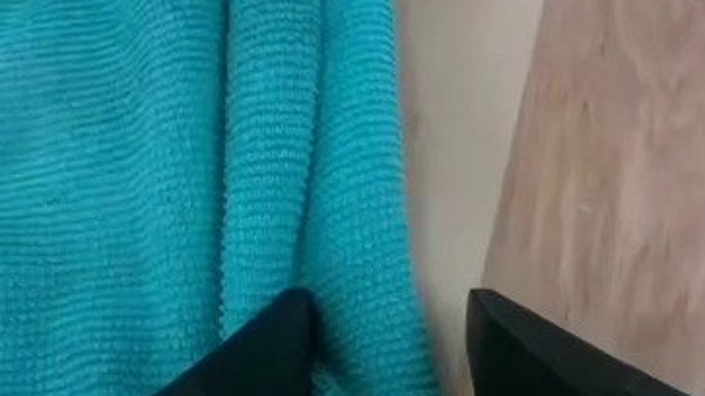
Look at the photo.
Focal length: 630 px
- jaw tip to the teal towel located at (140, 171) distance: 5.2 cm
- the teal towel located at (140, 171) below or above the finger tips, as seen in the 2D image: above
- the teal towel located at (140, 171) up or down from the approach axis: up
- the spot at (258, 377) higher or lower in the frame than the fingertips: lower
